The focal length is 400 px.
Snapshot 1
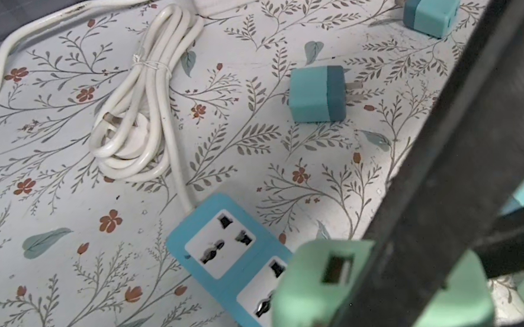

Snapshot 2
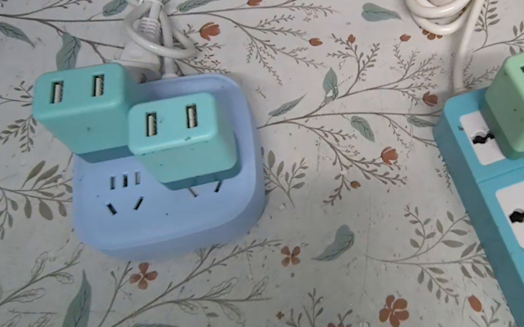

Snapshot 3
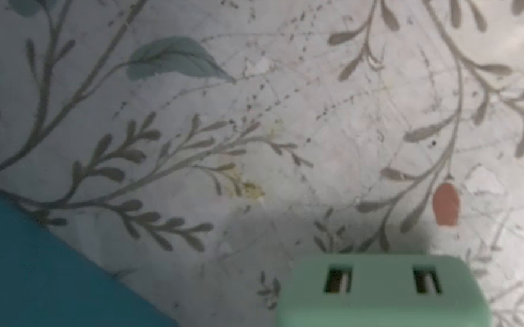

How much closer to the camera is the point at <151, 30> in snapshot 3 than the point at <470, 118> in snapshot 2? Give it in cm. 10.9
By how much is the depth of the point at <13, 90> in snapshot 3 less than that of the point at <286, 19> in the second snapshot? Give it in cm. 19.4
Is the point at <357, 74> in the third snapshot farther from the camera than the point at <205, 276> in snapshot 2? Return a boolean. false
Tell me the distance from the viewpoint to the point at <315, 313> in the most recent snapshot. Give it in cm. 7.2
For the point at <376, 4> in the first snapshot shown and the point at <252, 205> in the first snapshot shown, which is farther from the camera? point at <376, 4> in the first snapshot shown
